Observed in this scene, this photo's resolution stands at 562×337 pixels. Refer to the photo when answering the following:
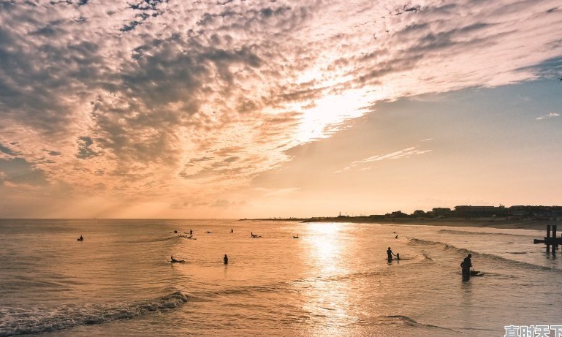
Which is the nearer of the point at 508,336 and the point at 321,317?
the point at 508,336

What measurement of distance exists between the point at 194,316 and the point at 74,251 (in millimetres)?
50316

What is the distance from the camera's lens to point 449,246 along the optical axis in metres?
56.2

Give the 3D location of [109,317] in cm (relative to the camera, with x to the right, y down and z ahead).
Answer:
(-863, 754, 1891)

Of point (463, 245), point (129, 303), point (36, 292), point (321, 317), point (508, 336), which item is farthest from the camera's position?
point (463, 245)

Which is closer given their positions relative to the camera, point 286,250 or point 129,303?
point 129,303

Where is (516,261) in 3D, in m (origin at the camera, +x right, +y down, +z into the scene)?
(23.55, 9.33, 37.92)

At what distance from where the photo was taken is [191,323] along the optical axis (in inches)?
703

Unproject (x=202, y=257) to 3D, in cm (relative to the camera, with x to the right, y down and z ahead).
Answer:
(-1058, 1200, 5038)

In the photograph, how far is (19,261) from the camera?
4576 cm

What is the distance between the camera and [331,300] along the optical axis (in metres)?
22.6

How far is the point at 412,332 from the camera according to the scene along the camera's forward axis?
15723mm

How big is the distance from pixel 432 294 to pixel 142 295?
18485 mm

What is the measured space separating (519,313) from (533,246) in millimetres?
43686

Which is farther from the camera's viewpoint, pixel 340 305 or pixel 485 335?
pixel 340 305

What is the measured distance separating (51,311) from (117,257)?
31686 mm

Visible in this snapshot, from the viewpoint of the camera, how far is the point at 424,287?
85.1 feet

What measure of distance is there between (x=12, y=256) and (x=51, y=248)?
48.6ft

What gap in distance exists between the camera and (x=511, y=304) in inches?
796

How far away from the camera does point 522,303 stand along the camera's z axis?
20.5 m

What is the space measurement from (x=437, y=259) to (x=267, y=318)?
30.1 meters

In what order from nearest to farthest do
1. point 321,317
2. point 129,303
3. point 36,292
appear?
point 321,317
point 129,303
point 36,292

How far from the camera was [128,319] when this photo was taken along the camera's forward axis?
18812 mm
